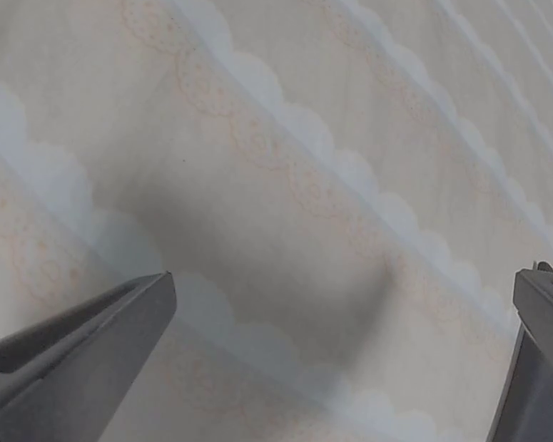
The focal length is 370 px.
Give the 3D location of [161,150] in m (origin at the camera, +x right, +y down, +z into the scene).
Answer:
(-0.038, -0.021, 0.120)

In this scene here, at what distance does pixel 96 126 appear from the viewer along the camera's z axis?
4.34 inches

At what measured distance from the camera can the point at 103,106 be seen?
111 millimetres

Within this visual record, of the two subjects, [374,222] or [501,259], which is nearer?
[374,222]

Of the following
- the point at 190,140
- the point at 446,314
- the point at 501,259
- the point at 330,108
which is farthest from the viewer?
the point at 501,259

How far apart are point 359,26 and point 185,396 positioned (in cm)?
17.1

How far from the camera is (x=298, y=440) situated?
134 millimetres

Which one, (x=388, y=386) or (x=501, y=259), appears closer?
(x=388, y=386)

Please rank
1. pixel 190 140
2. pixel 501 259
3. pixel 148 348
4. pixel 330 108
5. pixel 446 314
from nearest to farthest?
pixel 148 348 < pixel 190 140 < pixel 330 108 < pixel 446 314 < pixel 501 259

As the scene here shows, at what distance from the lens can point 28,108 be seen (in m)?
0.101

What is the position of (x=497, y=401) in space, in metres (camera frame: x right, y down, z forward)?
(0.116, 0.109, 0.186)

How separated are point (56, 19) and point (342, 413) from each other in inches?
6.81

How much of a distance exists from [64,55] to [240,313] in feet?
0.330

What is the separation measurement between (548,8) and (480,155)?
280 mm

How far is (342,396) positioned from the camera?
5.67 inches

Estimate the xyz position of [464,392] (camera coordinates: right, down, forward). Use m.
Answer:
(0.089, 0.092, 0.175)

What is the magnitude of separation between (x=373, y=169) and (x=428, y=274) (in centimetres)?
5.7

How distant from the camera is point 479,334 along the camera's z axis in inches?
7.21

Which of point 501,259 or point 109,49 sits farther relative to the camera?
point 501,259

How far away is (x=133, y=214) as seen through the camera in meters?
0.115

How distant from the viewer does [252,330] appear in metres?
0.130

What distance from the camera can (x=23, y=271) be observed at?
3.92 inches

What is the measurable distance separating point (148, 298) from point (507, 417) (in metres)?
0.201
